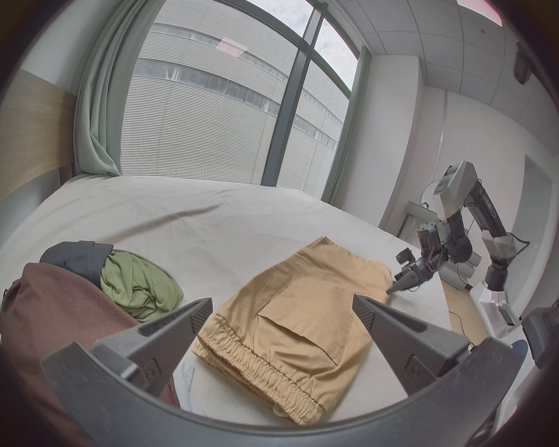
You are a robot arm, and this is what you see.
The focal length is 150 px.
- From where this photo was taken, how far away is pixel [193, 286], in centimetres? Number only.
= 22.1
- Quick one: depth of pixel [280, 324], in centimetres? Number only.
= 16.9
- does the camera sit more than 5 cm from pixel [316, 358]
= yep
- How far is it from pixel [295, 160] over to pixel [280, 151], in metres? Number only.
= 0.292
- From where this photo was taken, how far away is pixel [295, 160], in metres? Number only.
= 1.586
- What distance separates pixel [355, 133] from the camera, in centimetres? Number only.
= 173.6
